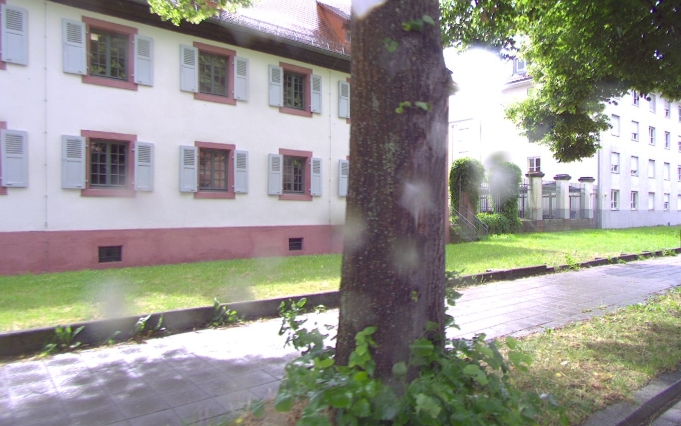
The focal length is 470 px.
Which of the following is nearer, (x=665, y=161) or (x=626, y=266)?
(x=626, y=266)

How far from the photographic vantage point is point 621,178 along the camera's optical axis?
34840 millimetres

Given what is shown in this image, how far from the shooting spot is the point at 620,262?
499 inches

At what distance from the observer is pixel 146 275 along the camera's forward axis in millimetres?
9987

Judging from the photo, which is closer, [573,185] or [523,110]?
[523,110]

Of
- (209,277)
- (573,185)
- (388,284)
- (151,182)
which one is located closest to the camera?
(388,284)

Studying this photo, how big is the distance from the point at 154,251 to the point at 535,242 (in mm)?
14494

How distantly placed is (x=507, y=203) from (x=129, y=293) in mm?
21812

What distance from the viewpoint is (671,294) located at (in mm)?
7875

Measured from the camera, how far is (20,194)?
1213 centimetres

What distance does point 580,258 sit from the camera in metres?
13.9

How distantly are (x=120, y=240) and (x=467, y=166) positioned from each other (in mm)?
15995

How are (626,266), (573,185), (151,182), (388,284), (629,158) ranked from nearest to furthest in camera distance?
(388,284) → (626,266) → (151,182) → (573,185) → (629,158)

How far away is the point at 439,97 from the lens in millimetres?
2777

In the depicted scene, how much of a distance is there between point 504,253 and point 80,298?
11.7 m

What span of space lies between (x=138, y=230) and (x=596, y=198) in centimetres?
3128

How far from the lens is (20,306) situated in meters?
6.68

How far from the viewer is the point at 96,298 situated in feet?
23.6

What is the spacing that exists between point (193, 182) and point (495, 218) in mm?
16047

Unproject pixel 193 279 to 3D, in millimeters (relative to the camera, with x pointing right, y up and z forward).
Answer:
(-2926, -1281, 9525)

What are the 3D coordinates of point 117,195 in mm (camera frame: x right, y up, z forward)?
(-6279, 469, 13507)

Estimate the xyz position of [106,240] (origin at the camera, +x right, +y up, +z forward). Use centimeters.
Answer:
(-648, -73, 1328)

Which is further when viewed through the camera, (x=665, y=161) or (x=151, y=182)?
(x=665, y=161)
